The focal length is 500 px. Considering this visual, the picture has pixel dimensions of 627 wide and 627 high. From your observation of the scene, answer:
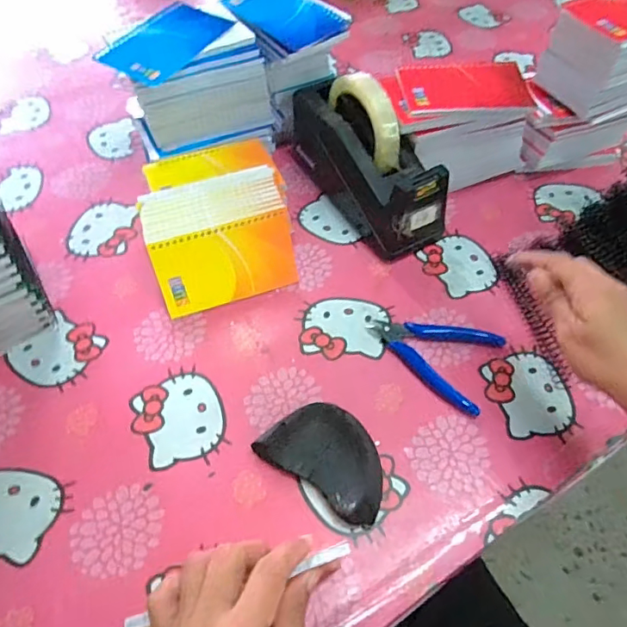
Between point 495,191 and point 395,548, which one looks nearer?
point 395,548

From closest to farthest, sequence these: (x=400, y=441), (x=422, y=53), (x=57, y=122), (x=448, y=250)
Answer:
(x=400, y=441)
(x=448, y=250)
(x=57, y=122)
(x=422, y=53)

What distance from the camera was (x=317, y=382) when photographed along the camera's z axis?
45.4 centimetres

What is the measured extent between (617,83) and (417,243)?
0.258 m

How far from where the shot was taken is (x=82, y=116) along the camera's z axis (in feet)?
2.197

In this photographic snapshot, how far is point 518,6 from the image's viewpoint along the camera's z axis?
2.845ft

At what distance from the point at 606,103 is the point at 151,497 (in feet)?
1.910

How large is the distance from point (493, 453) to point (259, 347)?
8.78 inches

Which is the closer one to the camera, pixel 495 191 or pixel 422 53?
pixel 495 191

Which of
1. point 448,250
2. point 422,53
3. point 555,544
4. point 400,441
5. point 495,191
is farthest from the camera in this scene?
point 555,544

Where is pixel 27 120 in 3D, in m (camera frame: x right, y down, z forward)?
(-0.380, -0.257, 0.671)

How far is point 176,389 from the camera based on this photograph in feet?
1.464

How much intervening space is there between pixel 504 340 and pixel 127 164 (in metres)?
0.479

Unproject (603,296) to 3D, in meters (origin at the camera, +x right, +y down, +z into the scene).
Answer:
(0.193, -0.011, 0.335)

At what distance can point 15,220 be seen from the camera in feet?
1.824

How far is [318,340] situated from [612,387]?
24.4 cm

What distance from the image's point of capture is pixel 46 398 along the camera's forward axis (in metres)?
0.440

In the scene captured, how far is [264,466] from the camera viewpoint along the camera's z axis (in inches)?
16.09

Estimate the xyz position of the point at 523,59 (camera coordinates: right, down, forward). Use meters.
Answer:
(0.314, -0.379, 0.754)

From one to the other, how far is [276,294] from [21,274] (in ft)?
0.742

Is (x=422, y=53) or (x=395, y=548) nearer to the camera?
(x=395, y=548)

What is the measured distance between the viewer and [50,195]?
585 millimetres

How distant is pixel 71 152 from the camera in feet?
2.067
